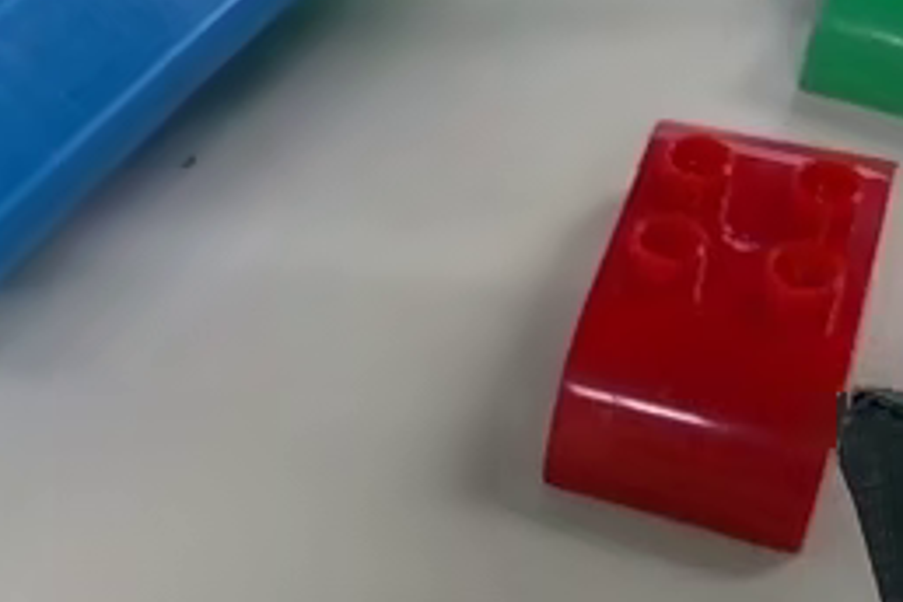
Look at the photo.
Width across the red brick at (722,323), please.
That'd be about 31 millimeters.
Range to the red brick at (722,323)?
The red brick at (722,323) sits about 166 millimeters away.
